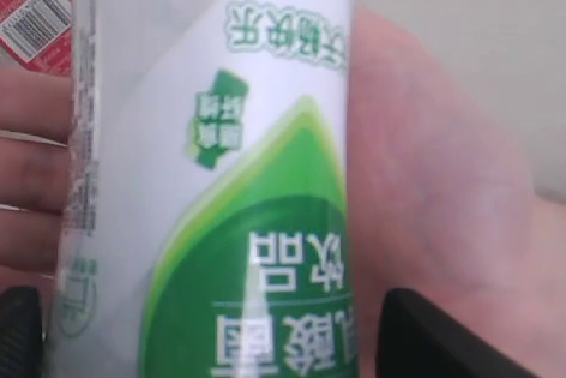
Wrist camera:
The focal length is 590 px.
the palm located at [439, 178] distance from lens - 5.4 in.
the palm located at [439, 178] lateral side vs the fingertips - Right.
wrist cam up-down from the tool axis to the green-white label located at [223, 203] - Up 1.4 in.
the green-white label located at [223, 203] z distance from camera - 3.6 in.
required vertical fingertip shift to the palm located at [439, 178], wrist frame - Up 0.9 in.
